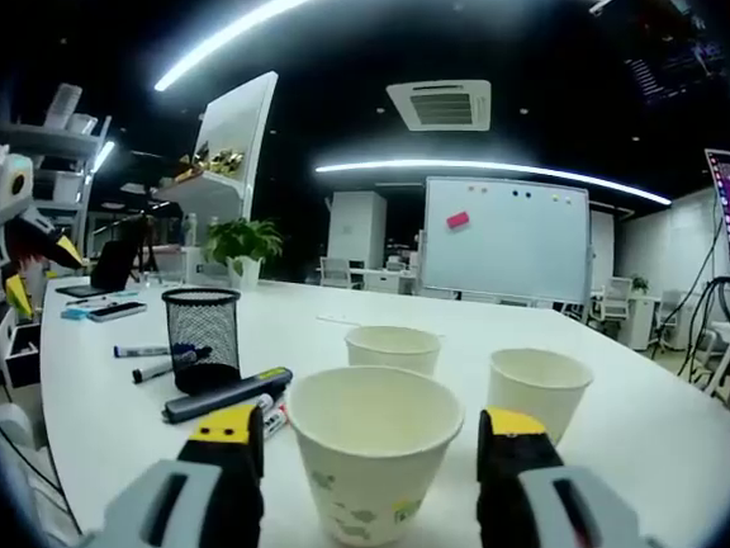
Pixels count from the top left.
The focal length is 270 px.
Q: In this picture, how far from the camera is the surface at column 557, row 192? Roughly is fine. Write numbers in words.
A: One hundred six centimetres.
Q: distance from camera to the surface at column 515, row 127? Roughly is fine. Write numbers in words.
A: Two hundred fifty-six centimetres.
Q: i need the depth for the surface at column 412, row 405
Roughly is fine. Write numbers in words.
A: Twelve centimetres.
Q: Give me the range from the camera to the surface at column 522, row 331. Roughly is fine. Write numbers in words.
A: Fifty-five centimetres.
Q: Tell me how far into the scene the surface at column 209, row 278 sits, measured from the camera. Roughly is fine. Write numbers in words.
A: One hundred fourteen centimetres.
Q: Is the surface at column 312, row 426 less than 5 centimetres out from the lens? Answer yes or no.
A: No.
Q: How far away does the surface at column 502, row 381 sit from the point where this was shot? Roughly is fine. Write numbers in words.
A: Twelve centimetres.
